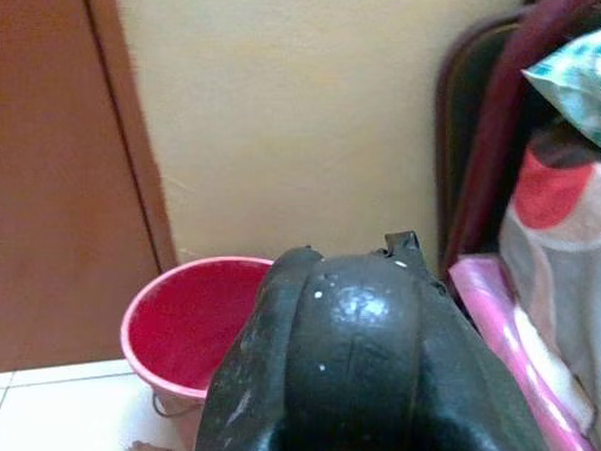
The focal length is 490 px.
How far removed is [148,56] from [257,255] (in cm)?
36.4

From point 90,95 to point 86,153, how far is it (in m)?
0.09

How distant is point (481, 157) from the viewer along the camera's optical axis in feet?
2.10

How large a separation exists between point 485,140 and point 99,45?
516 millimetres

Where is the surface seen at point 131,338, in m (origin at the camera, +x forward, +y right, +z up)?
(0.702, -0.244, -0.163)

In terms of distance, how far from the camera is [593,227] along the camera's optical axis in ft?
1.58

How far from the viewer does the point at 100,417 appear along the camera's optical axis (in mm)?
872

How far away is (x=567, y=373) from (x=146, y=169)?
62.6 cm

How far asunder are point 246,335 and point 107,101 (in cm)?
69.4

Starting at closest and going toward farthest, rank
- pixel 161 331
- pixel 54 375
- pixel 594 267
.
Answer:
pixel 594 267, pixel 161 331, pixel 54 375

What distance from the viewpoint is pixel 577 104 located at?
50.4 centimetres

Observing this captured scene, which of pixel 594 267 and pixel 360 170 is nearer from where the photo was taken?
pixel 594 267

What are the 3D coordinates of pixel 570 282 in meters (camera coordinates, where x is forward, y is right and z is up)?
(0.509, 0.288, -0.061)

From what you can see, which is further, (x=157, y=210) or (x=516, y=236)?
(x=157, y=210)

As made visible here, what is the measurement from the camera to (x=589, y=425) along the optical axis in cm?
47.7

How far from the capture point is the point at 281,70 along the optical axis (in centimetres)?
67.2

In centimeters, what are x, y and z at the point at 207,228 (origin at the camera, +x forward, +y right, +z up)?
(81.7, -15.5, -0.5)

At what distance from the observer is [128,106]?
27.11 inches

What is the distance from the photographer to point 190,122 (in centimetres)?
70.8

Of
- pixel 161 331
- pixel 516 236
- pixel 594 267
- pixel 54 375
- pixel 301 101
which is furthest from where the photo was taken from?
pixel 54 375

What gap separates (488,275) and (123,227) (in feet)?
1.88

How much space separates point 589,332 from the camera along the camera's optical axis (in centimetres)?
47.7

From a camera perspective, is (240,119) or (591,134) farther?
(240,119)
